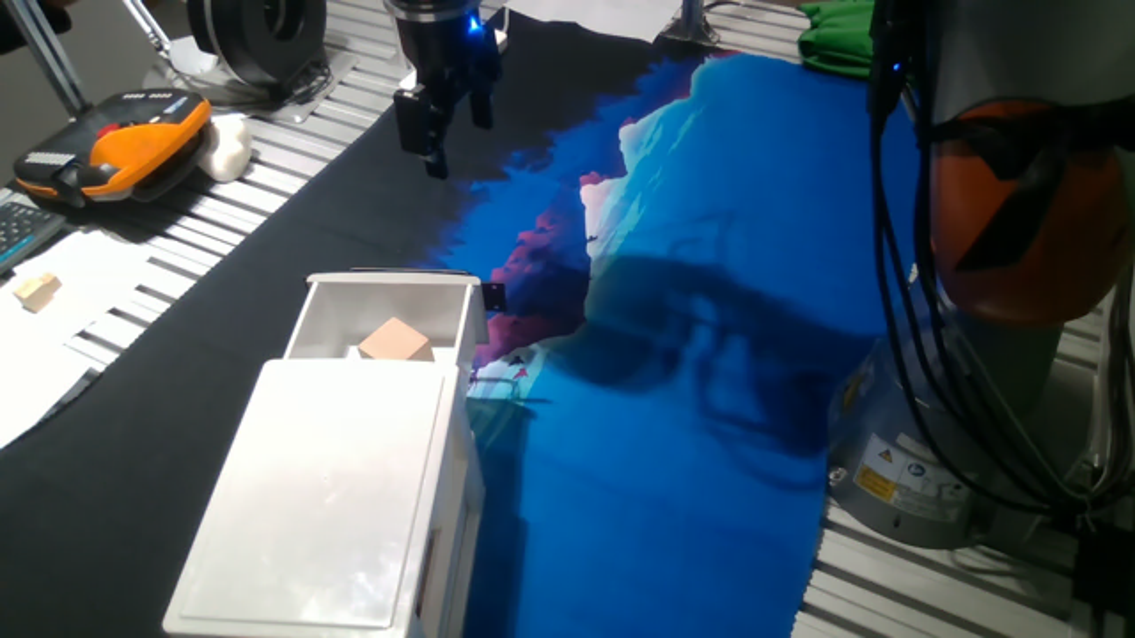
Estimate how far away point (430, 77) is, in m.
0.730
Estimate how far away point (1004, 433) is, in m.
0.649
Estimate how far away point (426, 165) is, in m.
0.789
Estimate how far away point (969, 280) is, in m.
0.510
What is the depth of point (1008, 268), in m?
0.489
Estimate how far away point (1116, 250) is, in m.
0.470
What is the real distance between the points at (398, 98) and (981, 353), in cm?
51.2
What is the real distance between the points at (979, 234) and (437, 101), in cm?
47.6
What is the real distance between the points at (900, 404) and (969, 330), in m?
0.168
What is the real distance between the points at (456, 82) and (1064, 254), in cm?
51.1
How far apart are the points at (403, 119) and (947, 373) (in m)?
0.512
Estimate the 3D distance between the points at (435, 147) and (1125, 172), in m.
0.540
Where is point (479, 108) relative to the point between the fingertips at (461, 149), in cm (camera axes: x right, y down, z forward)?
1.7, -4.4, 0.9
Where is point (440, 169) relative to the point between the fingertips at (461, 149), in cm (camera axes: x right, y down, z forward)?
-1.6, 2.7, -3.9
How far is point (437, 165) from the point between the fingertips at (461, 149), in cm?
5.5
